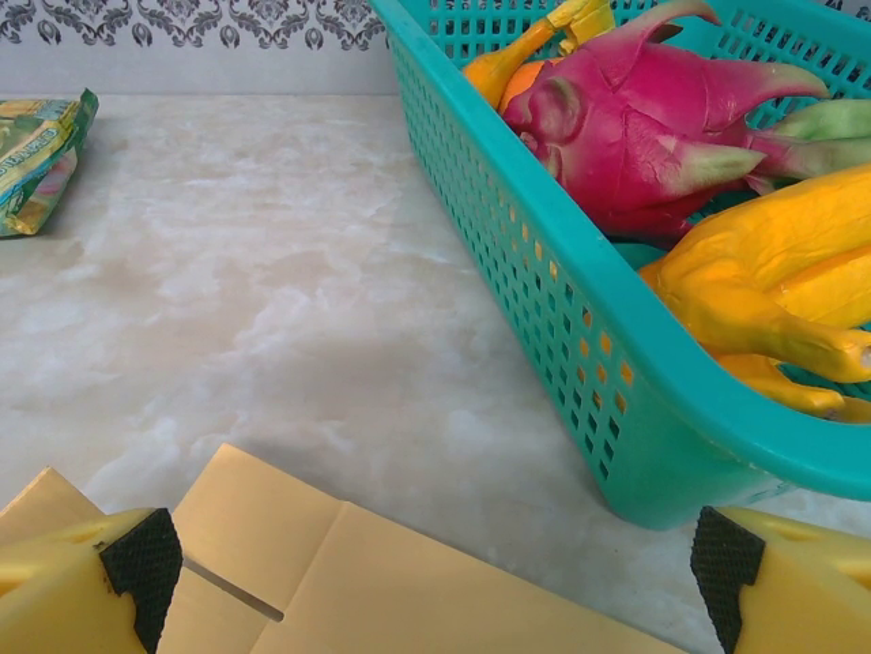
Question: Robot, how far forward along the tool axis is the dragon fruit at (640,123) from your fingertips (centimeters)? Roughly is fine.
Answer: 18 centimeters.

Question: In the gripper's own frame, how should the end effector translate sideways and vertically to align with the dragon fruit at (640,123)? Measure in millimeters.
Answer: Right by 89 millimeters and up by 54 millimeters.

